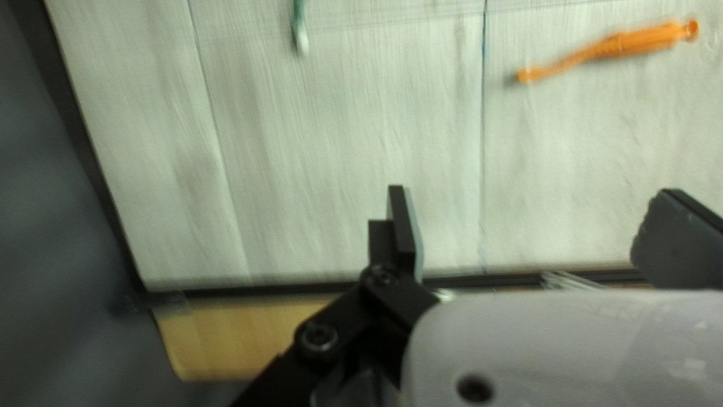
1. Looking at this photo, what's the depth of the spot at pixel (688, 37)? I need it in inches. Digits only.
16.5
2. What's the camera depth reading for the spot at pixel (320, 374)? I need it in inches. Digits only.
3.6
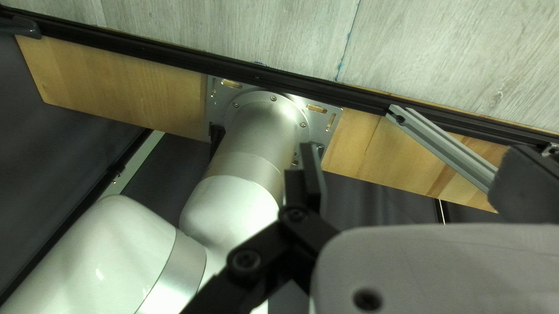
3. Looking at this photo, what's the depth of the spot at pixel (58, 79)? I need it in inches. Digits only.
19.4
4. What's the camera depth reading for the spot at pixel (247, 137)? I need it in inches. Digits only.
13.9
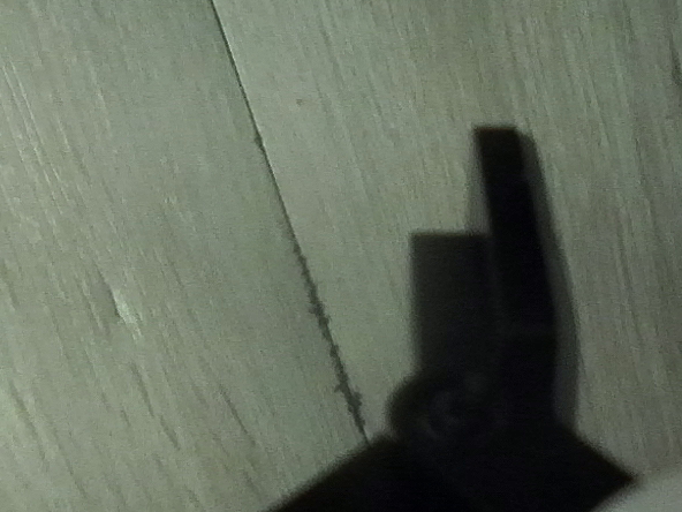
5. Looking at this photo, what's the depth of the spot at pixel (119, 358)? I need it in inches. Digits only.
14.2
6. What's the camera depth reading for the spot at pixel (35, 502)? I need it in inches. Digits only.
14.6
